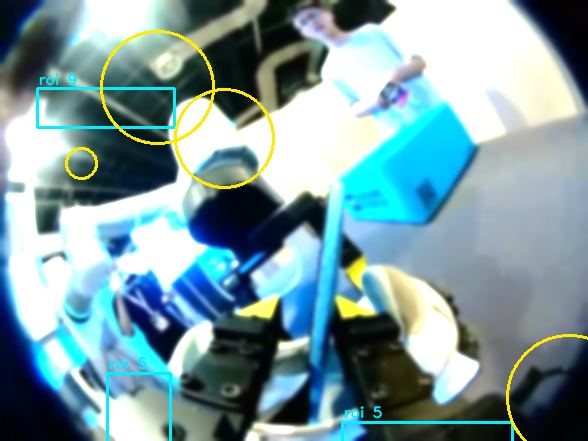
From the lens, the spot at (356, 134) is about 77.3 in away.
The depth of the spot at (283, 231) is 6.8 in.
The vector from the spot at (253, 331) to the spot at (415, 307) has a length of 3.2 in.
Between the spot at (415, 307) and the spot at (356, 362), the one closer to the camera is the spot at (356, 362).
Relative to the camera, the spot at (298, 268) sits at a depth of 27.1 in.
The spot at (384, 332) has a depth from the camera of 2.8 in.
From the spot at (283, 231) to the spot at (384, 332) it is 4.8 in.
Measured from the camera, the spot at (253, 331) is 2.8 in away.
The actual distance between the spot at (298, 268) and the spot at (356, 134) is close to 72.3 in.
